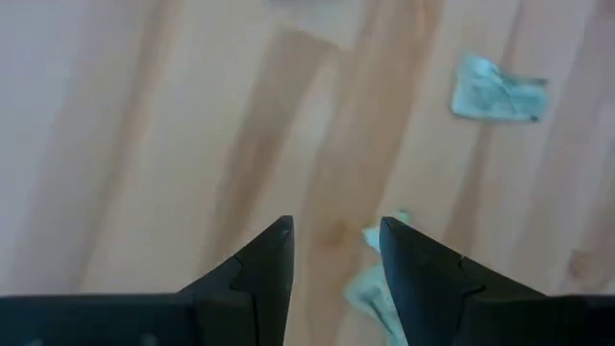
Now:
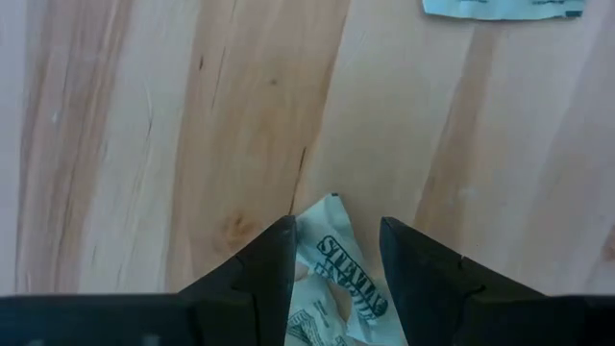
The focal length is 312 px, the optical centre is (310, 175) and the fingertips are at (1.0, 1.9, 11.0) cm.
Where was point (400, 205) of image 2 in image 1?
[437, 222]
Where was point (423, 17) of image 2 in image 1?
[451, 115]
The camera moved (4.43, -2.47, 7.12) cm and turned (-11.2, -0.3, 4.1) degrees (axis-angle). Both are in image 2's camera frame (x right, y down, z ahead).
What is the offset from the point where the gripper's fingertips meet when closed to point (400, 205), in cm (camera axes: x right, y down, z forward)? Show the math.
Same point in image 1: (437, 222)
Lens distortion: small
Without the rotation = (437, 222) rotated by (11.2, 0.3, -4.1) degrees = (439, 152)
Parallax in y = 152 - 205 = -53 px
Pixels from centre = 152 - 175 = -23 px
Depth = (focal length * move down - pixels from centre * move ahead) / parallax = (312 * (-2.47) - (-23) * 7.12) / (-53) = (-770.64 - (-163.76)) / (-53) = -606.88 / (-53) = 11.5 cm
Right of the camera = (x - centre x) * depth / focal length = (400 - 310) * 11.5 / 312 = 3.3 cm
Down from the camera = (y - centre y) * depth / focal length = (205 - 175) * 11.5 / 312 = 1.1 cm
Offset = (right, down, depth) - fingertips = (3.3, 1.1, 11.5) - (1.0, 1.9, 11.0) = (2.3, -0.8, 0.5) cm
Would the fingertips close on that exact spot? maybe
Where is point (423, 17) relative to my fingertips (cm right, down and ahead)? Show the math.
Same point in image 1: (451, 115)
Lens distortion: small
Without the rotation = (451, 115) rotated by (11.2, 0.3, -4.1) degrees = (455, 37)
Parallax in x = 455 - 423 = 32 px
Pixels from centre = 455 - 310 = 145 px
Depth = (focal length * move right - pixels from centre * move ahead) / parallax = (312 * 4.43 - 145 * 7.12) / 32 = (1382.16 - 1032.4) / 32 = 349.76 / 32 = 10.9 cm
Right of the camera = (x - centre x) * depth / focal length = (423 - 310) * 10.9 / 312 = 3.9 cm
Down from the camera = (y - centre y) * depth / focal length = (17 - 175) * 10.9 / 312 = -5.5 cm
Offset = (right, down, depth) - fingertips = (3.9, -5.5, 10.9) - (1.0, 1.9, 11.0) = (2.9, -7.4, -0.1) cm
Would the fingertips close on that exact spot? no
